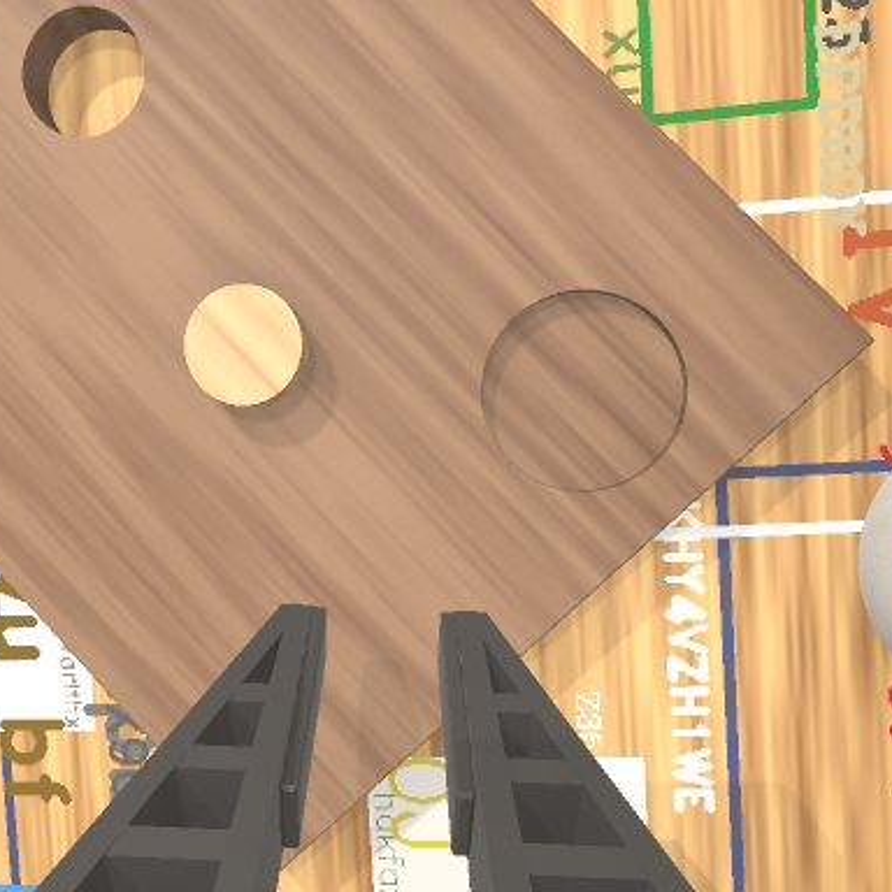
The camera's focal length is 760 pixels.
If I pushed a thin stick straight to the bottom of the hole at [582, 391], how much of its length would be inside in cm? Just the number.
0.3
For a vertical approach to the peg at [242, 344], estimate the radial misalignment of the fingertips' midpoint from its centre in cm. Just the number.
5.7
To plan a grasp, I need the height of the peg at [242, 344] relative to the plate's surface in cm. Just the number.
0.7
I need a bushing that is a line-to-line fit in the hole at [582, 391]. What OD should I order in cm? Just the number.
4.0
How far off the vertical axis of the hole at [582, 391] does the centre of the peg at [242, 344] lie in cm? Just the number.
6.7
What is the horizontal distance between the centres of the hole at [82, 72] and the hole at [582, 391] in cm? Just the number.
12.2
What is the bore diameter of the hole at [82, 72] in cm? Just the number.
2.7
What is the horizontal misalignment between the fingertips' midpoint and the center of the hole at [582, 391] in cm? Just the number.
5.2
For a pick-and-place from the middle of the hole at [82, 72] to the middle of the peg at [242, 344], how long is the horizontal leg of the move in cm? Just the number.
6.8
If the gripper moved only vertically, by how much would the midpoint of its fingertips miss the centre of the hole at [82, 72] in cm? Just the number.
12.5
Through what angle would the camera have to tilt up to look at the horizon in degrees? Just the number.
87
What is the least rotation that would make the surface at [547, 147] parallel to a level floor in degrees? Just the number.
0
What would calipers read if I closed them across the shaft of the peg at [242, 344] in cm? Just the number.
2.4
